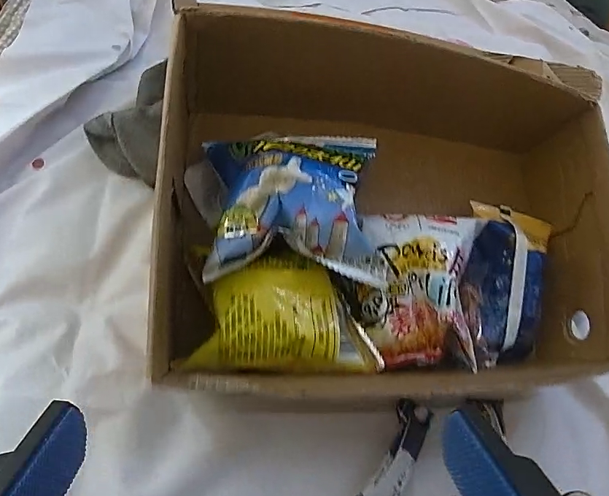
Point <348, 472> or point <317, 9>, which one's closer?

That would be point <348, 472>.

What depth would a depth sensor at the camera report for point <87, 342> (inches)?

I'd say 9.4 in.

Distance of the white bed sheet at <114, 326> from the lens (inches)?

It's roughly 9.9 in from the lens.

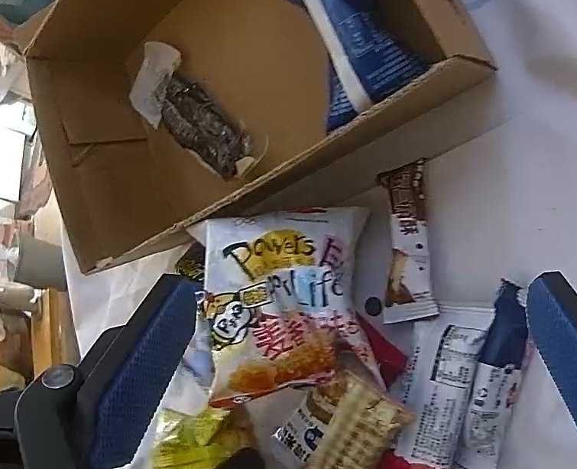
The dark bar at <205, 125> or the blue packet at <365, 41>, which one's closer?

That would be the blue packet.

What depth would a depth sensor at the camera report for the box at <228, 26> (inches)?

I'd say 12.1 in.

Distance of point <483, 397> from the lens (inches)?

It's roughly 7.1 in from the lens.

